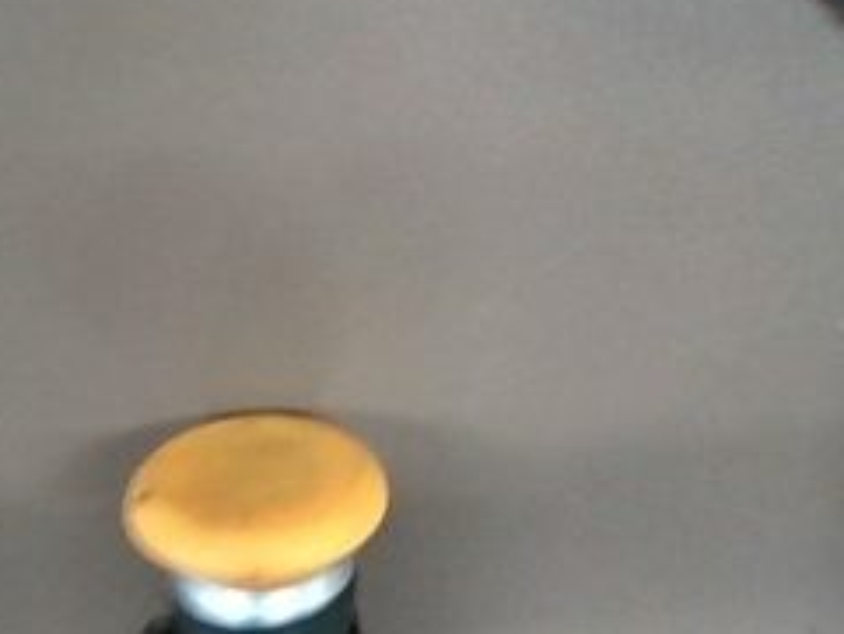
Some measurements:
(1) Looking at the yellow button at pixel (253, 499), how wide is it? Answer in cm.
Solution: Around 3.9 cm across.
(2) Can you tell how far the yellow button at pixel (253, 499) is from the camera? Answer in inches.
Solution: Close to 7.9 in.
